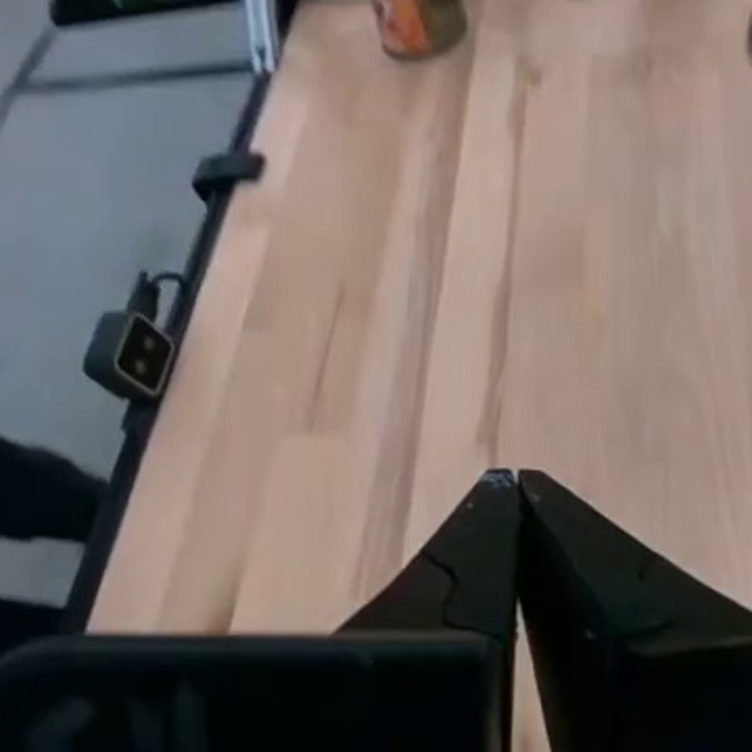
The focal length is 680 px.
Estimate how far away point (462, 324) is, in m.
0.440
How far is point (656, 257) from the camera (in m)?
0.433
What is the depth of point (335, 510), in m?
0.397
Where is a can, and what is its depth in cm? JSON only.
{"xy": [433, 32], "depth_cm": 55.9}
